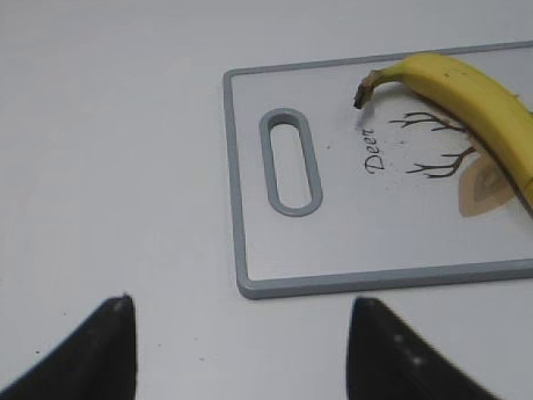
If a rail moved the gripper sideways until it reached the banana, would it carry the gripper right or left in the camera image?
1) right 2) left
=> 1
For the banana to be deleted by the crop, which half of the frame should be trimmed off, right or left?
1) right 2) left
=> 1
